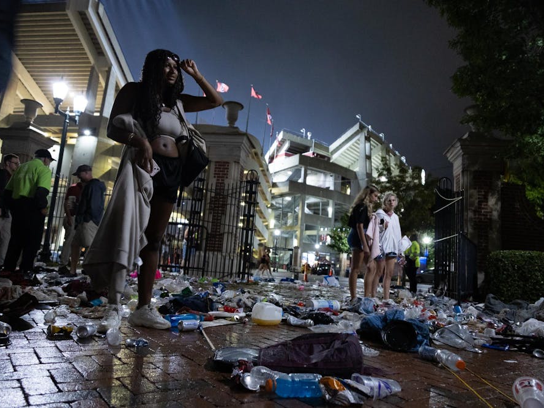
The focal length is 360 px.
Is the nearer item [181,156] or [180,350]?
[180,350]

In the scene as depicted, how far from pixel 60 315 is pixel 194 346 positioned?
1.64 metres

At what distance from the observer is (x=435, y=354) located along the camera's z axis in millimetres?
2655

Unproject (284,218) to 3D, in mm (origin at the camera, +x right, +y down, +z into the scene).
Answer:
(1616, 1957, 47994)

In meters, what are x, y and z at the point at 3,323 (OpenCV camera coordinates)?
(-1.85, 0.83, 2.45)

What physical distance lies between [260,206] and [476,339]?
117 ft

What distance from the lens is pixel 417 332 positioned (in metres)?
3.04

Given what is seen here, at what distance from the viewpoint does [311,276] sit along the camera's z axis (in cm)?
2217

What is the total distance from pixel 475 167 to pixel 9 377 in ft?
37.4

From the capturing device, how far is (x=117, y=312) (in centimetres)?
274

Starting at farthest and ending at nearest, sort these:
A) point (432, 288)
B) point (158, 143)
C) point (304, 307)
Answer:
point (432, 288) → point (304, 307) → point (158, 143)

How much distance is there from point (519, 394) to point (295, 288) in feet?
26.3

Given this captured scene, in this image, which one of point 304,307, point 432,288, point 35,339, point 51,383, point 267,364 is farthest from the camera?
point 432,288

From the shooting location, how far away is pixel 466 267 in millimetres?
8191

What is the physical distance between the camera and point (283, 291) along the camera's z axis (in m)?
8.25

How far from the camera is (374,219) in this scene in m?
6.02

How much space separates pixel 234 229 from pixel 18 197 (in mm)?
7959

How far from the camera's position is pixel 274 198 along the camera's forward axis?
4701 centimetres

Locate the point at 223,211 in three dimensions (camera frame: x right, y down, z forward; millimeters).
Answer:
(-1685, 276, 12471)

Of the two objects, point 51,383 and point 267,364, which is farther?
point 267,364

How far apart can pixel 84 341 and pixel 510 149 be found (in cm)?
987

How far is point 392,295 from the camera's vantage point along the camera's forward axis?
31.4 feet

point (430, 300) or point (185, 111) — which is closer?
point (185, 111)
